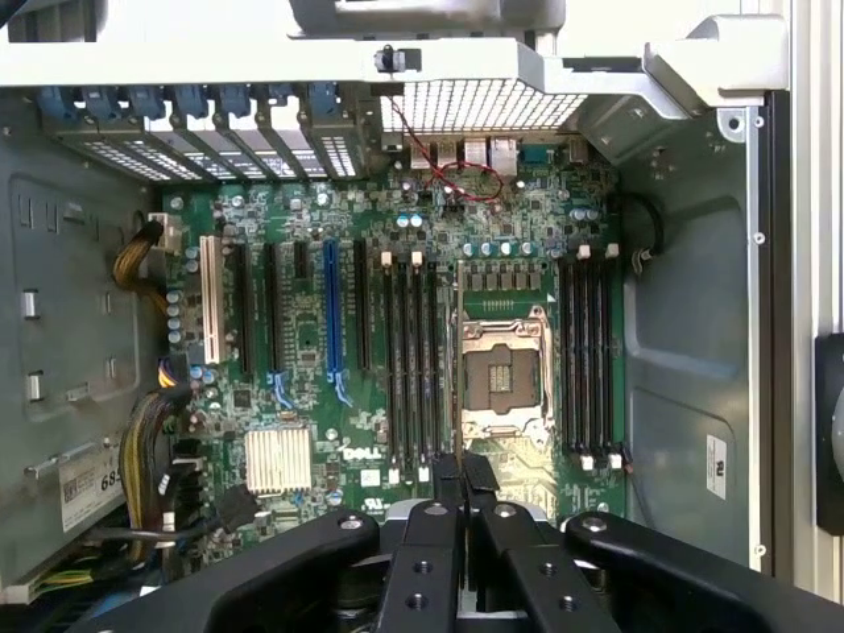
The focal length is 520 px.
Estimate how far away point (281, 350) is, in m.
0.36
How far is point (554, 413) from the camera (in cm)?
37.5
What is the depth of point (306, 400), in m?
0.37
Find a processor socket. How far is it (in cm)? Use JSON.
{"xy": [508, 363], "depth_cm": 36.9}
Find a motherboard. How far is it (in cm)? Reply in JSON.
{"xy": [364, 329], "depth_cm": 35.8}
